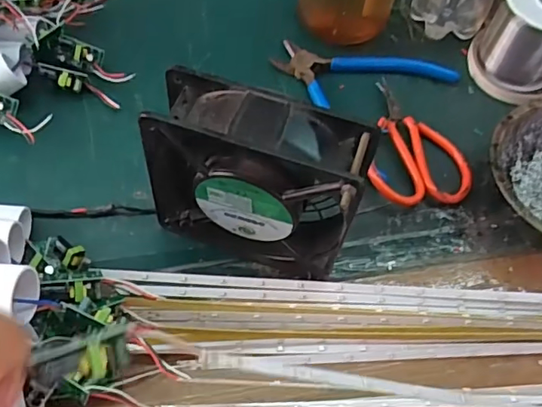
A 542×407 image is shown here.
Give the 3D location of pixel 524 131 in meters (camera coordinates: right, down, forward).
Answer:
(0.184, -0.053, 0.412)

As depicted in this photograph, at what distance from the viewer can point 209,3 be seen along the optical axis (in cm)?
48.2

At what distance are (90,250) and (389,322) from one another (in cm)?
20.0

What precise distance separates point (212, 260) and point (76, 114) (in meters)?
0.166

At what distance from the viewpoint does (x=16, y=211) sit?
0.337m

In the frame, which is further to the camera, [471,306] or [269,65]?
[269,65]

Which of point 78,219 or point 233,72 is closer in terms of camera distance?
point 78,219

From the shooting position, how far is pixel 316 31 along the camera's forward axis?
47.8 centimetres

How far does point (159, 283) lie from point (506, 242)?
241mm

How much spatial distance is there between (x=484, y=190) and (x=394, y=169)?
6.6cm

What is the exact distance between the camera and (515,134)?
16.02 inches

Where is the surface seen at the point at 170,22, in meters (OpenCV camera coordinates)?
(-0.089, -0.159, 0.467)

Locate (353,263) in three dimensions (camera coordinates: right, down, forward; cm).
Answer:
(5.4, 4.1, 36.7)

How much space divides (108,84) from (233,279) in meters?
0.195

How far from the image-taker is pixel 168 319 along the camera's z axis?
12.52 inches

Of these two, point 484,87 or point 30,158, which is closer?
point 30,158

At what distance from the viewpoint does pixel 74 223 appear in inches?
14.25

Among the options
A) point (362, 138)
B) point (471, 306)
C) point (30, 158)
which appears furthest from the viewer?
point (30, 158)

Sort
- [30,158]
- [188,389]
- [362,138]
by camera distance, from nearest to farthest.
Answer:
1. [362,138]
2. [188,389]
3. [30,158]

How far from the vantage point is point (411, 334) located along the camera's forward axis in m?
0.329

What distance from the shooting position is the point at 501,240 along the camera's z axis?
0.388 meters

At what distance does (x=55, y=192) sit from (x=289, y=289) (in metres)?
0.182

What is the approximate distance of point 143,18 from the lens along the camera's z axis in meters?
0.469
